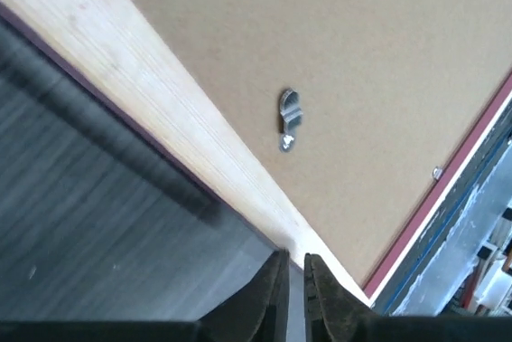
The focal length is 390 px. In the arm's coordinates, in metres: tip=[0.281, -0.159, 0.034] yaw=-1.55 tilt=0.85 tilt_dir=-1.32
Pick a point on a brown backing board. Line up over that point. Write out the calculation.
Brown backing board: pixel (397, 60)
Where the gripper would land: (273, 242)
Offset right in the picture ≈ 0.090 m
Offset up in the picture ≈ 0.046 m
Picture right, in the arm's axes = (cos(yaw), sin(yaw)) = (cos(-1.55), sin(-1.55)) = (0.021, -1.000)
Picture up, in the arm's axes = (-sin(yaw), cos(yaw)) = (1.000, 0.021)
Move = offset right × picture right + offset up × picture up = 0.090 × (0.021, -1.000) + 0.046 × (1.000, 0.021) = (0.048, -0.089) m
Target = tip + move = (0.281, -0.159) + (0.048, -0.089) = (0.329, -0.248) m
Distance to move = √(0.048² + (-0.089)²) = 0.101 m
Lined up before the move (within 0.02 m)? 0.101 ≥ 0.02, so no
